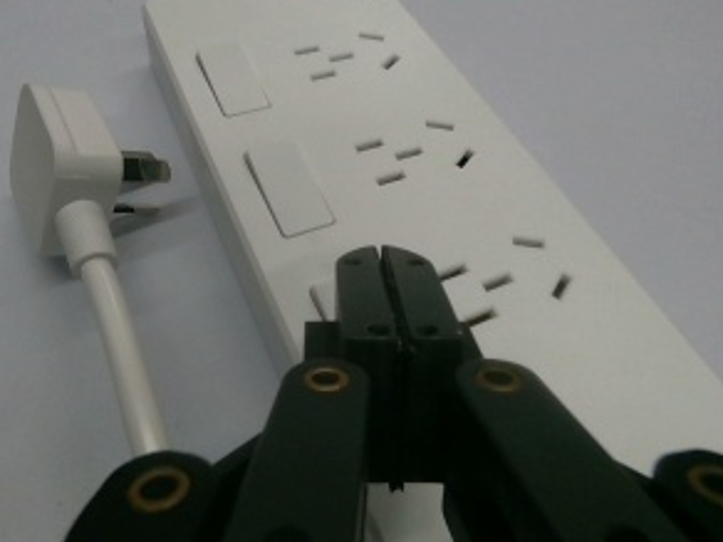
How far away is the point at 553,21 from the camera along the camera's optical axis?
0.240 metres

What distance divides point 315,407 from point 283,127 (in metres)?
0.101

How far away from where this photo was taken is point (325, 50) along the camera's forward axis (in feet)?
0.551

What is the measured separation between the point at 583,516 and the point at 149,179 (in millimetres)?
131

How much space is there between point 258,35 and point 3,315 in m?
0.111

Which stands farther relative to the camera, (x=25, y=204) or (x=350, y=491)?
(x=25, y=204)

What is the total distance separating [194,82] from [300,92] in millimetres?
31

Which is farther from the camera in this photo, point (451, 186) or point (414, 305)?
point (451, 186)

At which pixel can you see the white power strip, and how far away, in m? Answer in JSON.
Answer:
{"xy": [444, 201], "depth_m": 0.141}

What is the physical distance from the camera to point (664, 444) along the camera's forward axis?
0.114 m

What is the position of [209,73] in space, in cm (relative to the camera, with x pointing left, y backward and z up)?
(4.5, -15.5, 5.9)

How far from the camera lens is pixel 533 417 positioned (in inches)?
2.58

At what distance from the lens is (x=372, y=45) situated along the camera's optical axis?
0.173 m

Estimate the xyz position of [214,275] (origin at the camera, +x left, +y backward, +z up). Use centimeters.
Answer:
(4.1, -14.8, -0.1)

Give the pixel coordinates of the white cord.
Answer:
[125,350]

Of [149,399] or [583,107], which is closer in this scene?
[149,399]

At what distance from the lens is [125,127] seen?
17.3 cm

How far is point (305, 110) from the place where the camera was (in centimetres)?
15.3

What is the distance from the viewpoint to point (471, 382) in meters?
0.072
